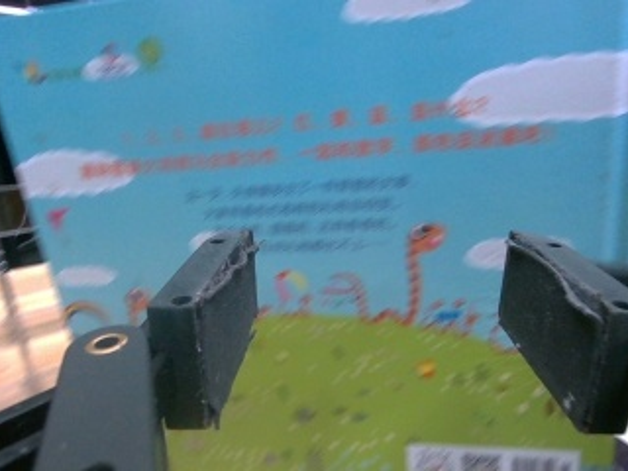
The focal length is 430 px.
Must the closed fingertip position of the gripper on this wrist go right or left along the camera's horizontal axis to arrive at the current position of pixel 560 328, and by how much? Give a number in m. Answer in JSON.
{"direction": "right", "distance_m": 0.030}

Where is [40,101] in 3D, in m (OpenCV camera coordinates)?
(-0.125, -0.062, 0.201)

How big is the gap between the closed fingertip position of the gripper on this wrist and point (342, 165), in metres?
0.070

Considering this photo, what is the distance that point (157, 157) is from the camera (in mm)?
195

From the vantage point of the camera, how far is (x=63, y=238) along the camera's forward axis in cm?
22.1

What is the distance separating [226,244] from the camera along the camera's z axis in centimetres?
9.4

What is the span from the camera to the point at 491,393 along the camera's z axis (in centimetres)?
18.6

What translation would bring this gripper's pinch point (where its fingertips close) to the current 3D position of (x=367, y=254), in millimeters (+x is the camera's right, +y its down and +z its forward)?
(6, 1, 69)

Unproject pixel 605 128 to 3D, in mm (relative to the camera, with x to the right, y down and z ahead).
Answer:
(105, -39, 147)

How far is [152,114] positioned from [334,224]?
0.093m

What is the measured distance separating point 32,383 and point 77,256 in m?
0.173

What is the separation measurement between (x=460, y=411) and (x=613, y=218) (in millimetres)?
106

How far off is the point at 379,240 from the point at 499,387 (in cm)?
8.6

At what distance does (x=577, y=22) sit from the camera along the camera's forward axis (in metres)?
0.140

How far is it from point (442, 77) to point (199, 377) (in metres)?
0.134

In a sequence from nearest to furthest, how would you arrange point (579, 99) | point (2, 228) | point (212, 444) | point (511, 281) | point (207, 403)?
point (207, 403) < point (511, 281) < point (579, 99) < point (212, 444) < point (2, 228)

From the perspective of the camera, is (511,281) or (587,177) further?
(587,177)

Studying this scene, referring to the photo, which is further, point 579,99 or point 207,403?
point 579,99

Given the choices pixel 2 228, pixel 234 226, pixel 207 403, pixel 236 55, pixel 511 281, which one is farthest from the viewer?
pixel 2 228

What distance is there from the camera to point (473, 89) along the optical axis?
15.3 cm

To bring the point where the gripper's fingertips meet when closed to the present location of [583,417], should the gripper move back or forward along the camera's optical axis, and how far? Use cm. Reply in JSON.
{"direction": "back", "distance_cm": 4.0}

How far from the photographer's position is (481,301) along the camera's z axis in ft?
0.574

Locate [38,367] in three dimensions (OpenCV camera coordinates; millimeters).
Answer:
(-218, 105, 347)

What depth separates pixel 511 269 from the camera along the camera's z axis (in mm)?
95

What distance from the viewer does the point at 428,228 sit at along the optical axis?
0.562 ft

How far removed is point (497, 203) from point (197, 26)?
0.139 metres

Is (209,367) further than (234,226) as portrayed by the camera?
No
